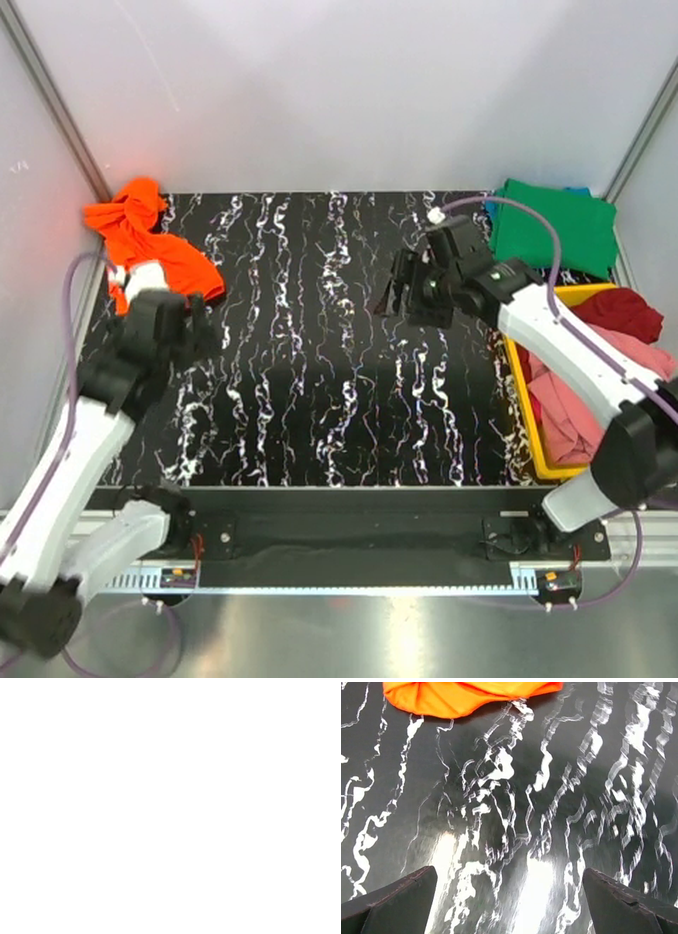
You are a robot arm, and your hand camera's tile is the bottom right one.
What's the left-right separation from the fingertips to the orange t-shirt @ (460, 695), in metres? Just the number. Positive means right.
-0.065
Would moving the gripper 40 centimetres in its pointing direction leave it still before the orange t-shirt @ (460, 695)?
No.
